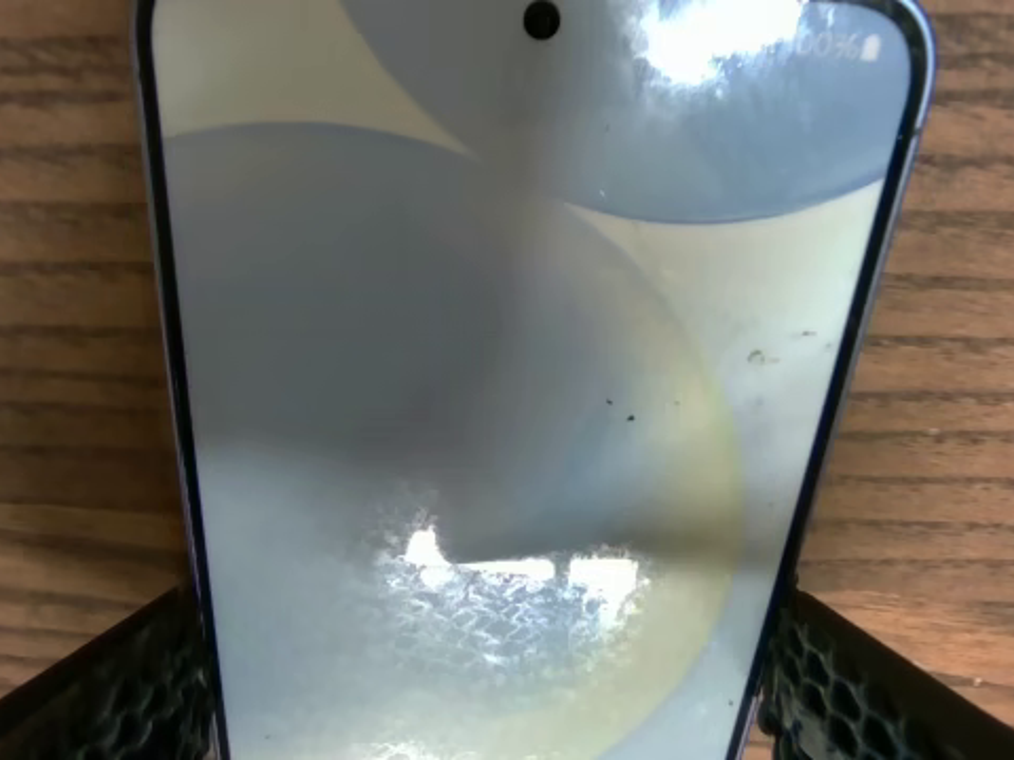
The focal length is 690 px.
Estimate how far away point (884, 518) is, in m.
0.096
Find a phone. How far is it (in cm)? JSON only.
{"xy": [527, 210], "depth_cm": 6.7}
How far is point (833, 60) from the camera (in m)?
0.061
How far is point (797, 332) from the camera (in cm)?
7.2
